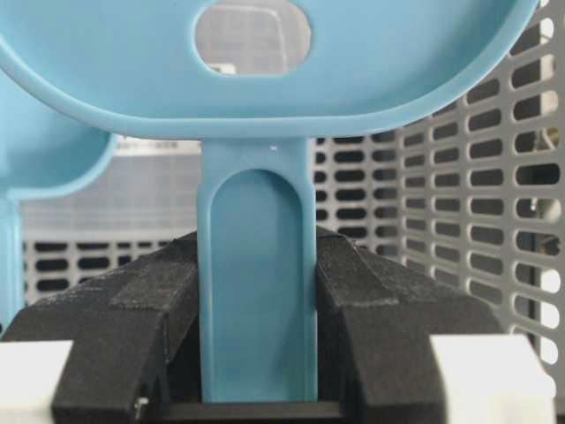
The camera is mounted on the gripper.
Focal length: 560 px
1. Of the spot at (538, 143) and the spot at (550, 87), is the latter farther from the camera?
no
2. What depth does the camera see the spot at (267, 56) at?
Close to 0.360 m.
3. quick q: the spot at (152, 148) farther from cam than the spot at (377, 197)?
no
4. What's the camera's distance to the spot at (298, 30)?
It's about 0.359 m away.
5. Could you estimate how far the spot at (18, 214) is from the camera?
Around 0.294 m.
